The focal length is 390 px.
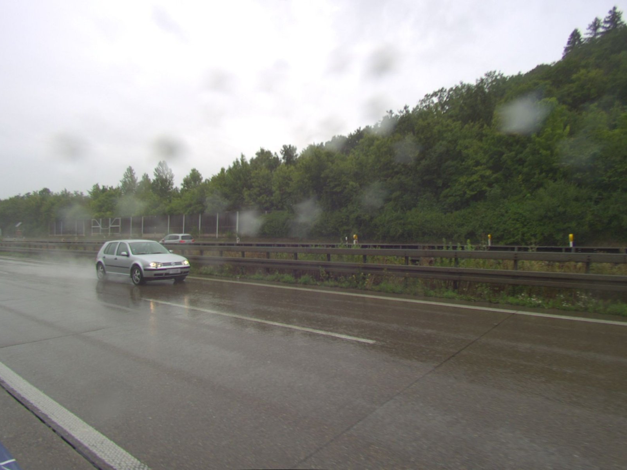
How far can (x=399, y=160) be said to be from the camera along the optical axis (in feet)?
134

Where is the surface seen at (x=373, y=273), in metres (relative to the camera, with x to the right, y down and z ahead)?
(1.67, 1.06, 11.21)

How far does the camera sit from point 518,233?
102 feet

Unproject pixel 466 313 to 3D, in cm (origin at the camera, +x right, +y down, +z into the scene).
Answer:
(353, 178, 937)

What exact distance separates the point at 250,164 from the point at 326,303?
53947mm

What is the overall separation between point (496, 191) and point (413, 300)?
2628cm

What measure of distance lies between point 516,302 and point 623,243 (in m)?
25.4

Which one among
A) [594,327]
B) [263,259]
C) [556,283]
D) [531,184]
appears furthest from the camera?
[531,184]

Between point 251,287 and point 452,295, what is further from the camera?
point 251,287

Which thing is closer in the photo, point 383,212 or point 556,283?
point 556,283

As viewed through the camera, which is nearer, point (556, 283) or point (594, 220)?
point (556, 283)

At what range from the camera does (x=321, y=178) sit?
45.7 m

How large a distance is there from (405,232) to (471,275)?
2777 centimetres

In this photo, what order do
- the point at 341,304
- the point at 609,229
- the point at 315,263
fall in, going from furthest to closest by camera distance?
1. the point at 609,229
2. the point at 315,263
3. the point at 341,304

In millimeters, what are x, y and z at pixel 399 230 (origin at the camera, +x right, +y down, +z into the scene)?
(7936, -435, 36883)

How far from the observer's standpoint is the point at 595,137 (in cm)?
3610

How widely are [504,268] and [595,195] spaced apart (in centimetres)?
2658

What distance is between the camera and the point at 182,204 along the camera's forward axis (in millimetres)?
59612

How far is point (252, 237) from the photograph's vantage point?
49436 millimetres

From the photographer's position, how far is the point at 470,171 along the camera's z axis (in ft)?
116

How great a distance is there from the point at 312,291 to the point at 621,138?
3314 centimetres

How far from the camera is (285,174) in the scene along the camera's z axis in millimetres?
50944

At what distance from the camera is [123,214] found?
226 ft
